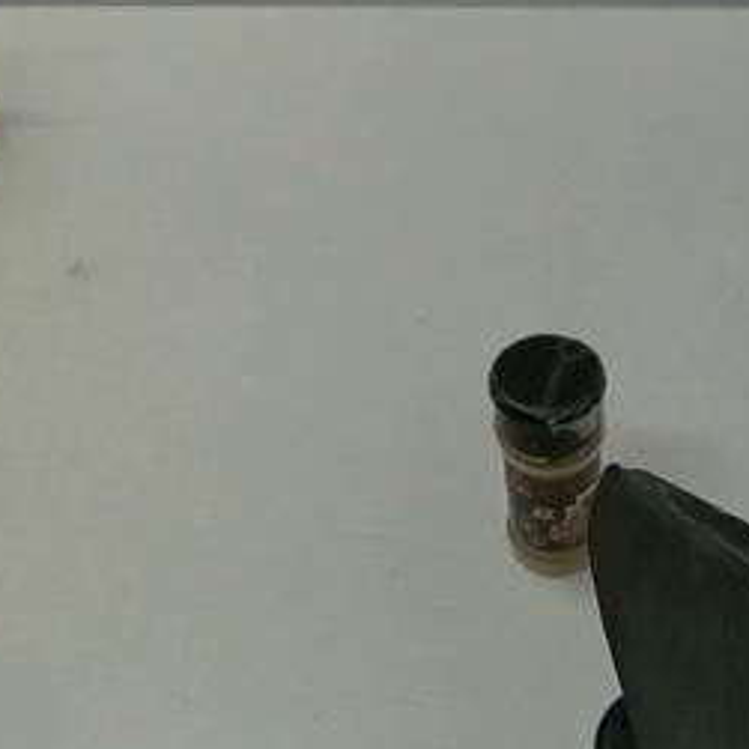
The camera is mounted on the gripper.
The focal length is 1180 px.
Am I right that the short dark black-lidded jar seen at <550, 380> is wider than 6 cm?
no
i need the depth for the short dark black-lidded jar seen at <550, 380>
The depth of the short dark black-lidded jar seen at <550, 380> is 40.9 cm.
